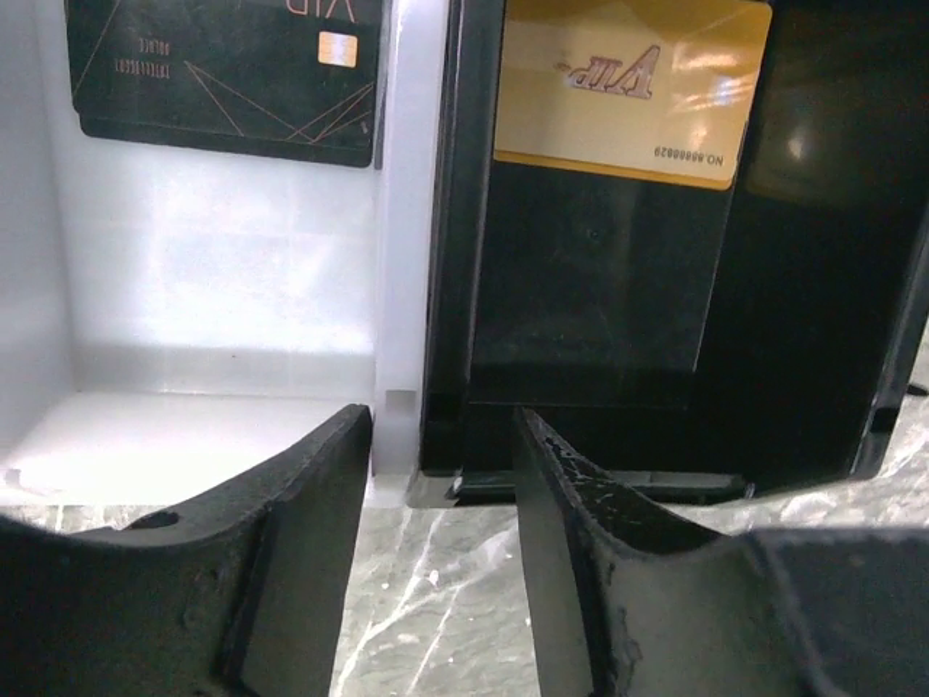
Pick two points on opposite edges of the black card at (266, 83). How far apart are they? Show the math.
True size ≈ 8.8 cm
Edges: (71, 83), (373, 83)
Size in pixels = 373 - 71 = 302 px
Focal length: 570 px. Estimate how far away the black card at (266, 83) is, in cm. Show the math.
Depth = focal length * true size / size in pixels = 570 * 8.8 / 302 = 16.6 cm
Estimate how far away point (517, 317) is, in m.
0.20
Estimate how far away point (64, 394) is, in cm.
18.8
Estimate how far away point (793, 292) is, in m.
0.17
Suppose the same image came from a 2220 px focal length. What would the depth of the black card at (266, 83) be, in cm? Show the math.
Depth = focal length * true size / size in pixels = 2220 * 8.8 / 302 = 64.7 cm
